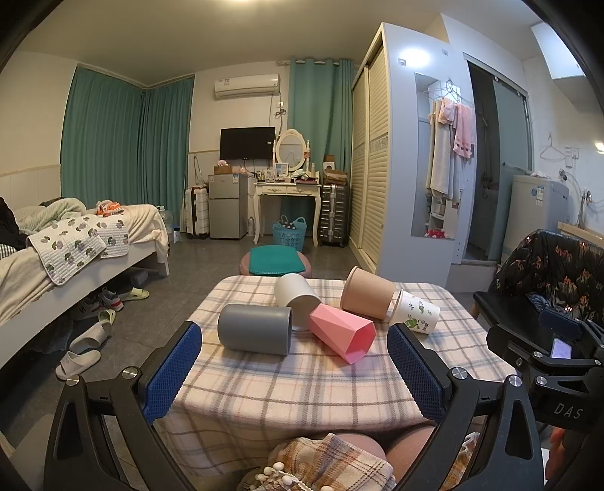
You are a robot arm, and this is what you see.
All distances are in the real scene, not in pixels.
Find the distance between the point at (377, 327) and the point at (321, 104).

Approx. 302 centimetres

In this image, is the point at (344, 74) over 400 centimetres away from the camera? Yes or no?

No

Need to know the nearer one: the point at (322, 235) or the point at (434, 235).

The point at (434, 235)

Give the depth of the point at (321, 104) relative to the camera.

Approx. 252 centimetres

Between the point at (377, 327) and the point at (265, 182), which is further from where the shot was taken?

The point at (265, 182)

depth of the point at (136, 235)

Approx. 130 centimetres

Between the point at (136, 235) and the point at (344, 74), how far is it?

Approx. 305 centimetres

